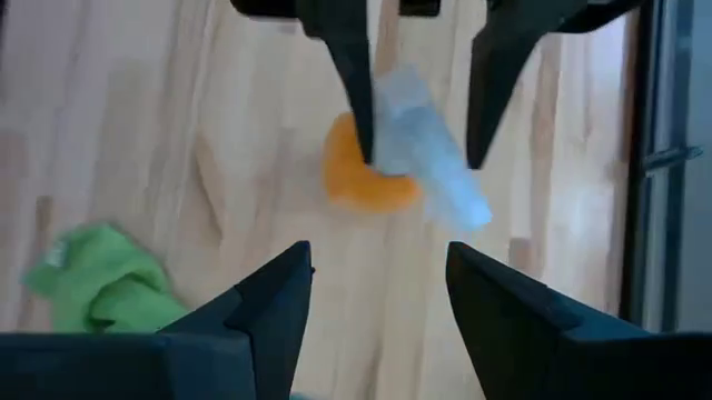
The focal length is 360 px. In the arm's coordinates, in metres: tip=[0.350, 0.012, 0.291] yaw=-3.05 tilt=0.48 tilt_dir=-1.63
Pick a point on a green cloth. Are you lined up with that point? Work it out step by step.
Green cloth: at (100, 278)
Spot straight below the gripper: (342, 244)
Offset right in the picture ~ -0.231 m
Offset up in the picture ~ -0.033 m
Picture right, in the arm's axes = (cos(yaw), sin(yaw)) = (cos(-3.05), sin(-3.05)) = (-0.996, -0.091)
Picture up, in the arm's axes = (-sin(yaw), cos(yaw)) = (0.091, -0.996)
Move = offset right * picture right + offset up * picture up = -0.231 * (-0.996, -0.091) + (-0.033) * (0.091, -0.996) = (0.227, 0.054) m
Target = tip + move = (0.350, 0.012) + (0.227, 0.054) = (0.577, 0.066) m
Length of the move = sqrt(0.227**2 + 0.054**2) = 0.233 m
Lined up (within 0.02 m)? 0.233 >= 0.02, so no
